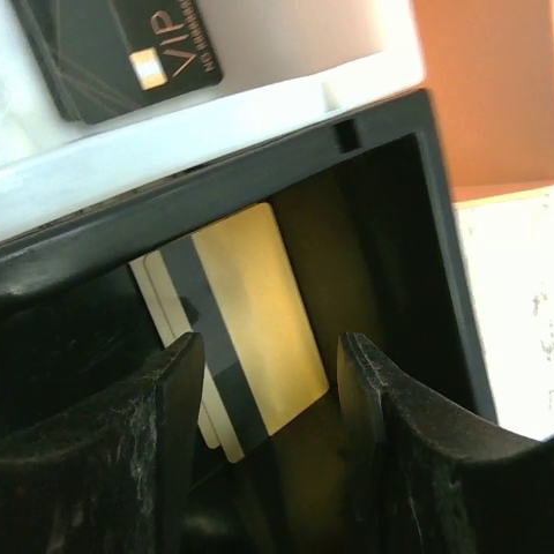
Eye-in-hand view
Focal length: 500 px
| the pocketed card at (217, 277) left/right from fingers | Left by 2.1 cm. |
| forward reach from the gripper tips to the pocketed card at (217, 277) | 3.5 cm. |
